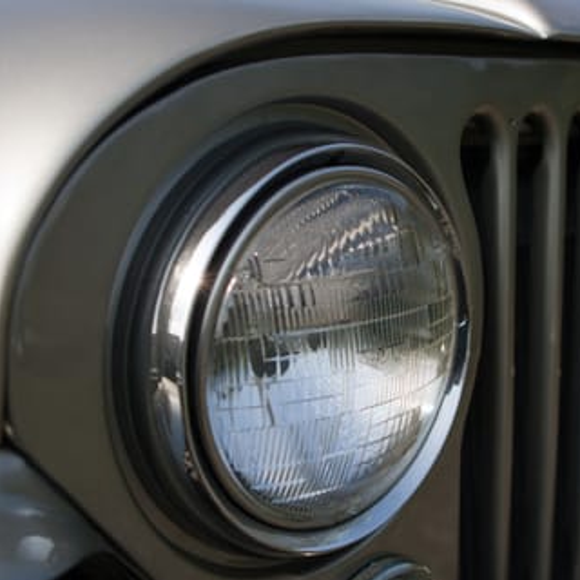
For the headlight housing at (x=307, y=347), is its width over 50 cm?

no

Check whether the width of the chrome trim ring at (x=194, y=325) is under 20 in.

yes

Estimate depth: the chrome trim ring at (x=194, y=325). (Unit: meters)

0.693 m

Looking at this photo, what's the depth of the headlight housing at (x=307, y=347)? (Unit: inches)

28.9 in

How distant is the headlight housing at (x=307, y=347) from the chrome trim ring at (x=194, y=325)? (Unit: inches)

2.6 in

